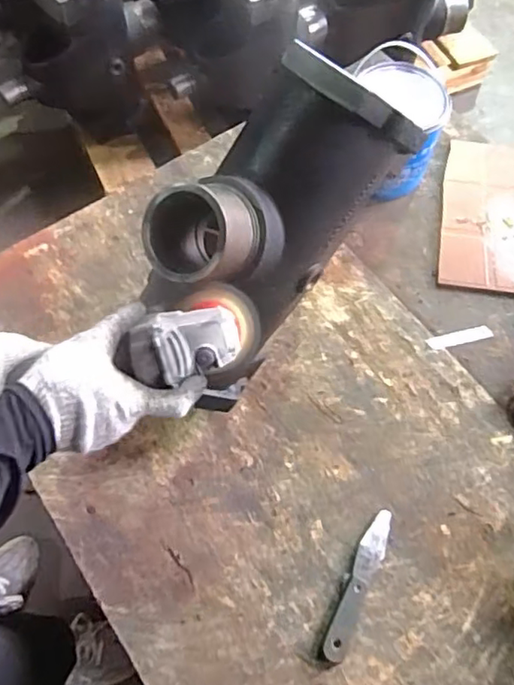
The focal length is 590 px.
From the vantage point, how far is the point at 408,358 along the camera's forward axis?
0.893 m

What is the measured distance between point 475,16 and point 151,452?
1882 mm

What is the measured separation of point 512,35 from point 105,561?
205.5cm

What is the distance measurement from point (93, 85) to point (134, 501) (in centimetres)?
106.3

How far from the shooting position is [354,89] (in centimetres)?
56.7

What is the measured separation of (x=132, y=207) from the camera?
3.260 feet

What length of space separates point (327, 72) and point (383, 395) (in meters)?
0.467

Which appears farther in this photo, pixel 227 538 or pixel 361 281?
pixel 361 281

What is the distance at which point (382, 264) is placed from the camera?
0.956 metres

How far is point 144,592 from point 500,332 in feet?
2.043

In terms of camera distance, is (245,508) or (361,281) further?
(361,281)

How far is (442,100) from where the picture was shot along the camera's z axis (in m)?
0.867

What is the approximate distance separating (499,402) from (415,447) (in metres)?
0.149

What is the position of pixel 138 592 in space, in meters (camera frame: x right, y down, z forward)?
(-0.143, 0.295, 0.749)

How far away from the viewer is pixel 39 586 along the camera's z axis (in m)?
1.197

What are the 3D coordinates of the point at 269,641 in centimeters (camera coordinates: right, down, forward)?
(1.5, 34.8, 74.5)

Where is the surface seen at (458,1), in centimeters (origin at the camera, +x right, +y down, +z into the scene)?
(50.7, -86.7, 141.2)

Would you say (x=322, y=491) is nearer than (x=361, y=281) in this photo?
Yes

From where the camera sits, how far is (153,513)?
2.583ft

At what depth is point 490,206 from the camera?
98.6cm

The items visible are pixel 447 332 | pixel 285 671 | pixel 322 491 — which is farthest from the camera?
pixel 447 332

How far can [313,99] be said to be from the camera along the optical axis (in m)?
0.587

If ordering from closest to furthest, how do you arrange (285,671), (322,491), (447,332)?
(285,671), (322,491), (447,332)
